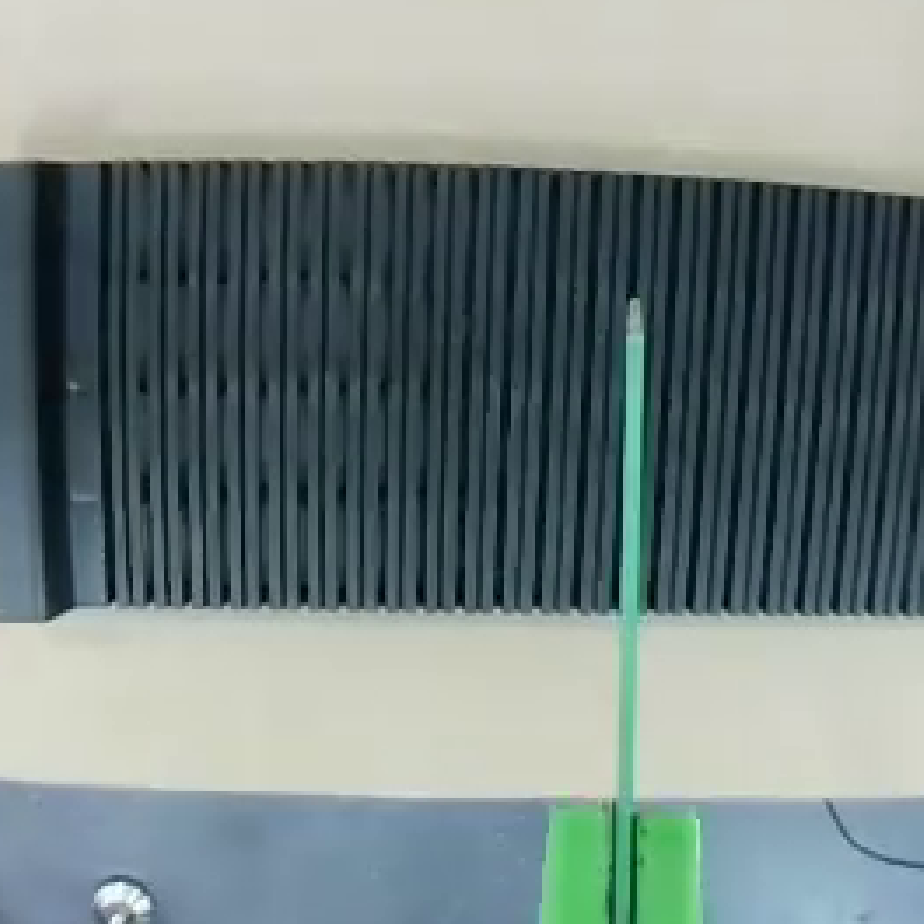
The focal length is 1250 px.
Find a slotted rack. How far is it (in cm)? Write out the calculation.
Pixel: (288, 390)
Edge pixels: (566, 614), (569, 173)
Span in the image = sqrt((569 - 566)^2 + (614 - 173)^2) = 441 px
Real span ≈ 17.7 cm
Distance = focal length * real span / span in the image = 1250 * 17.7 / 441 = 50.2 cm
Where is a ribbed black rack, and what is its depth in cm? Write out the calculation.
Pixel: (358, 390)
Edge pixels: (566, 612), (570, 171)
Span in the image = sqrt((570 - 566)^2 + (612 - 171)^2) = 441 px
Real span ≈ 17.6 cm
Distance = focal length * real span / span in the image = 1250 * 17.6 / 441 = 49.9 cm
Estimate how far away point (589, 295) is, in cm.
48.1
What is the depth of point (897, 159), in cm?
50.0
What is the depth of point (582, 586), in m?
0.51
